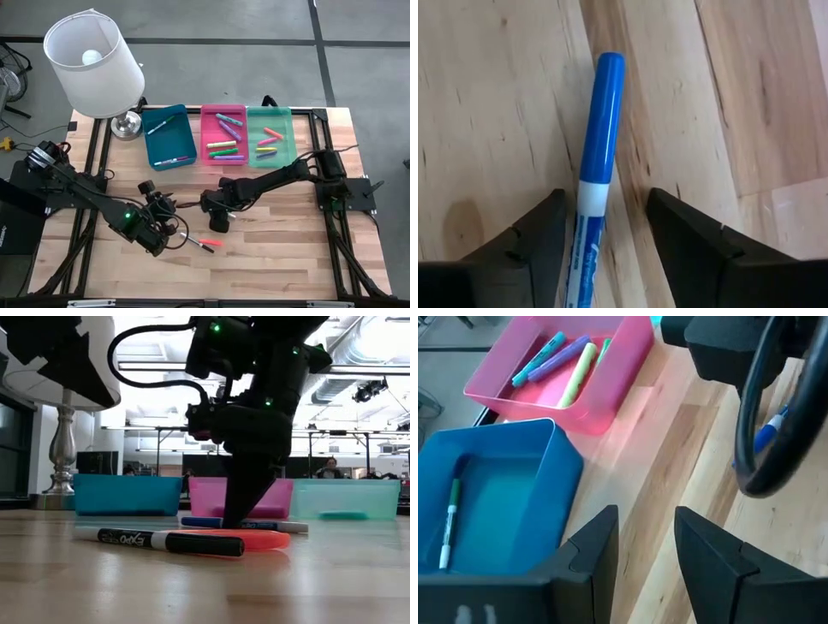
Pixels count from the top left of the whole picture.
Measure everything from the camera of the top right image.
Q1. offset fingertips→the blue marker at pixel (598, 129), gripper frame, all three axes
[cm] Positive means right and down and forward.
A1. -0.6, -3.0, -0.4

